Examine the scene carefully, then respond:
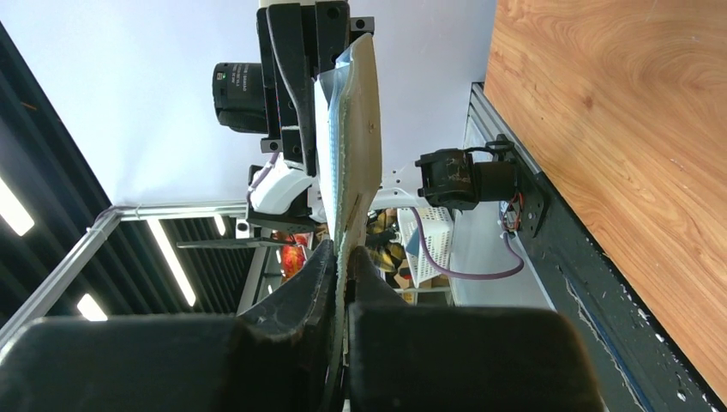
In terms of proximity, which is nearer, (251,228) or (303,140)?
(303,140)

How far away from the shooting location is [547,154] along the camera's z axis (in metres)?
0.483

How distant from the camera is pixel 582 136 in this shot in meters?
0.402

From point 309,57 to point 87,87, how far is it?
784mm

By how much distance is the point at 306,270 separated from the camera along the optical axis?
11.2cm

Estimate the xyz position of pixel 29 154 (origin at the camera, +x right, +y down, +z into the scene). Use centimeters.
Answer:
(-186.3, -28.1, 205.3)

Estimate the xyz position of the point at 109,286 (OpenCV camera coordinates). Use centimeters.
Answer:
(-188.8, 61.9, 274.5)

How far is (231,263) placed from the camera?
4.630 metres

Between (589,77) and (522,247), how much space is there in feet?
0.895

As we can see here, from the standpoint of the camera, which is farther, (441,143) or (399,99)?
(441,143)

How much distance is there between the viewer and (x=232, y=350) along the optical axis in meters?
0.036

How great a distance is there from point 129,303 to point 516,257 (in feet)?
10.772

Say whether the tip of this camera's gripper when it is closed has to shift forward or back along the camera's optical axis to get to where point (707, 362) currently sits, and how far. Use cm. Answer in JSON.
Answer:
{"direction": "forward", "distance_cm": 11.2}

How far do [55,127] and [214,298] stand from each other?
260.1cm

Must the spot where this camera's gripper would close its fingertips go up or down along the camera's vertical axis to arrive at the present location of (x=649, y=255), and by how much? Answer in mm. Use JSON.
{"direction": "down", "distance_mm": 26}

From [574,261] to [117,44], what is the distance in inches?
34.44

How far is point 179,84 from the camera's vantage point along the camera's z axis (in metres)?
0.773

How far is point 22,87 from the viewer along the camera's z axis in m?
2.004

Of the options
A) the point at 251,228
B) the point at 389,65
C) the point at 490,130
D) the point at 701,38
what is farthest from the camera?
the point at 251,228

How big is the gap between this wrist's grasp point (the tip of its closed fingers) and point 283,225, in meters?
0.487

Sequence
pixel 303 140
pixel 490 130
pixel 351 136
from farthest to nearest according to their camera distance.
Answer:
pixel 490 130 > pixel 303 140 > pixel 351 136

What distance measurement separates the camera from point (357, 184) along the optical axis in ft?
0.401

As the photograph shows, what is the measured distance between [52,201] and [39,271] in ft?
1.367

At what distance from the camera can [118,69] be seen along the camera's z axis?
2.461 feet

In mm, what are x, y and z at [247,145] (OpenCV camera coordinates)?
(-264, -137, 864)

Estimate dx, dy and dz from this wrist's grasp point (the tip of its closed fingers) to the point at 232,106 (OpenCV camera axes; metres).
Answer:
(-0.105, -0.102, 0.170)

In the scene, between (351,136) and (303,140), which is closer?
(351,136)
